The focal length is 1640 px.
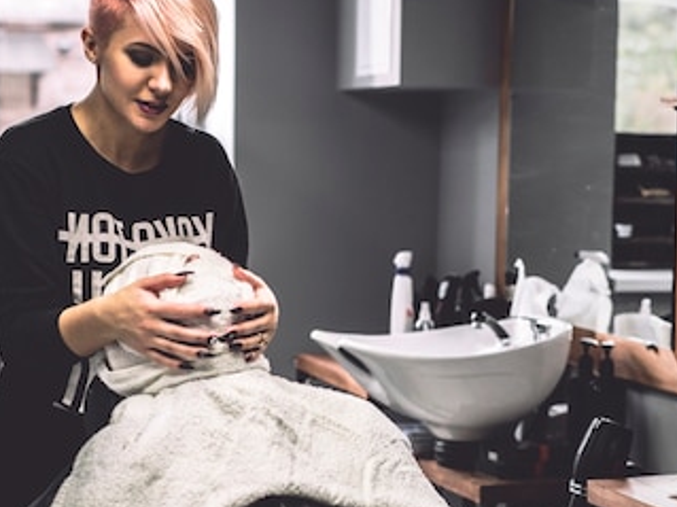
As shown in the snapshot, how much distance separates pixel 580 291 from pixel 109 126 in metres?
1.48

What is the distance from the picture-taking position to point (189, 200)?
2471mm

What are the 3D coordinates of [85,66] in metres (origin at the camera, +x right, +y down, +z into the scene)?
(-0.70, -0.52, 4.57)

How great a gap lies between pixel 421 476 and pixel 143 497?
0.39 meters

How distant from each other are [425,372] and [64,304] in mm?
983

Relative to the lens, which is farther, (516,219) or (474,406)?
(516,219)

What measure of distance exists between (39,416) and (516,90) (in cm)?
177

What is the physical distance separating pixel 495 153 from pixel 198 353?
194 centimetres

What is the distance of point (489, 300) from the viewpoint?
3745mm

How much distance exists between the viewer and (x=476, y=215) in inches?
164

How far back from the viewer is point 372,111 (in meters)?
4.36

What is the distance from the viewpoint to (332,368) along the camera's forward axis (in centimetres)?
395

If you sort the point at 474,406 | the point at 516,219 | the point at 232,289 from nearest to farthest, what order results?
the point at 232,289, the point at 474,406, the point at 516,219

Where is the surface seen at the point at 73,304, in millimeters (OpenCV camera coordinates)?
(-385, 74, 2380)

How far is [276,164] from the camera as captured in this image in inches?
169

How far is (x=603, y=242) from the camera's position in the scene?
11.4ft

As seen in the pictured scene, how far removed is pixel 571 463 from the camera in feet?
10.6

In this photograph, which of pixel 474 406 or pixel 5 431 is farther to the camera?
pixel 474 406

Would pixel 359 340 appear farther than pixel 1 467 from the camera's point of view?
Yes

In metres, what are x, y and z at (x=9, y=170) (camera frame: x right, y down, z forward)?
(-0.47, -0.12, 2.35)

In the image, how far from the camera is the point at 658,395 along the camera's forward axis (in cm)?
329

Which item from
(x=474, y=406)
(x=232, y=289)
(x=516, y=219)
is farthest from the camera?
(x=516, y=219)

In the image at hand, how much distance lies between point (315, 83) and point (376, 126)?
0.65 ft
